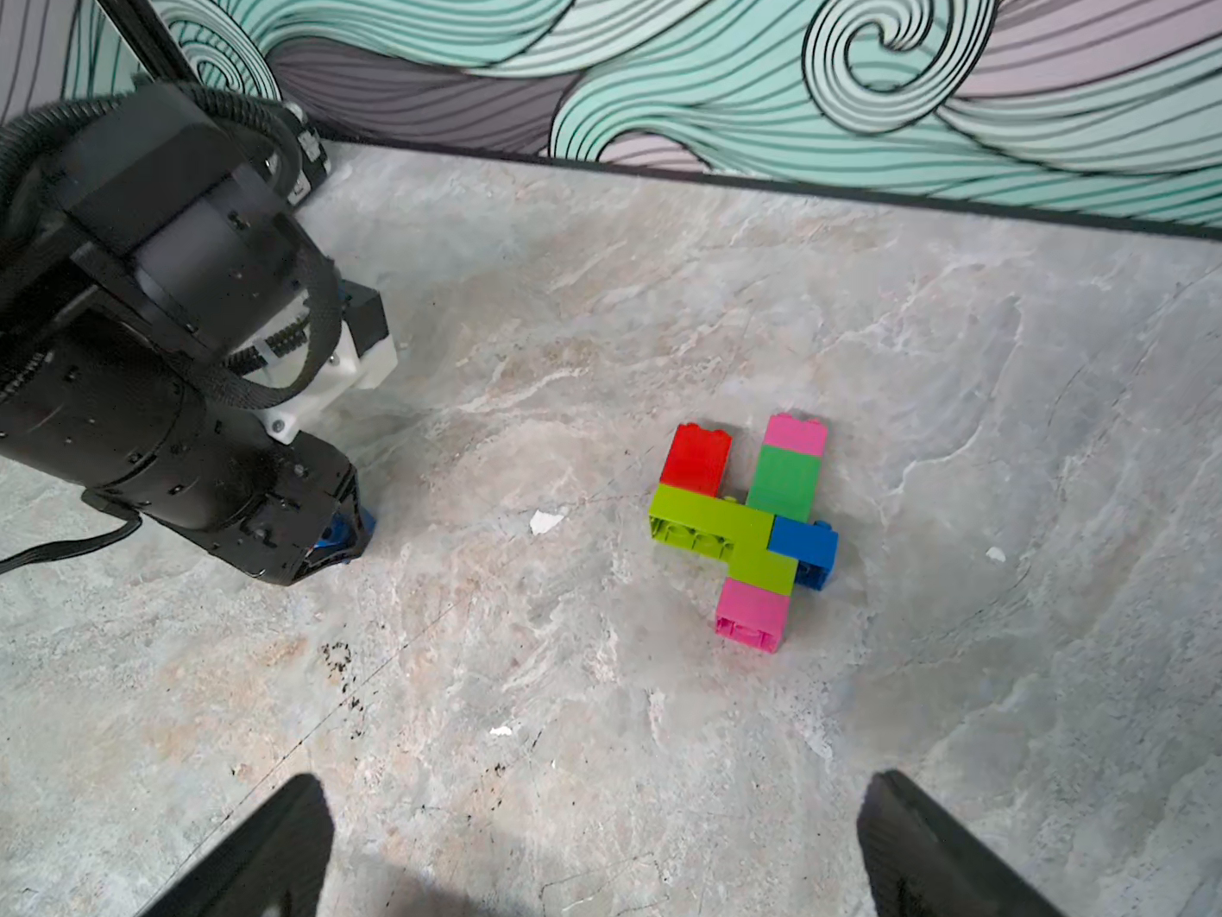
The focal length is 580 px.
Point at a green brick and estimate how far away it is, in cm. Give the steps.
Location: (787, 473)
Opposite edges: (776, 514), (793, 452)
Apparent size = sqrt((793 - 776)**2 + (514 - 452)**2) = 64 px
Actual size ~ 3.6 cm
Distance = focal length * actual size / apparent size = 580 * 3.6 / 64 = 32.6 cm
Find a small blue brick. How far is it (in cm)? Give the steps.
Location: (804, 541)
Opposite edges: (768, 543), (834, 560)
Apparent size = sqrt((834 - 768)**2 + (560 - 543)**2) = 68 px
Actual size ~ 3.3 cm
Distance = focal length * actual size / apparent size = 580 * 3.3 / 68 = 28.1 cm
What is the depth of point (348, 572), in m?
0.36
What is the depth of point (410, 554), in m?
0.36
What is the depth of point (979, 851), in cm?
7.6
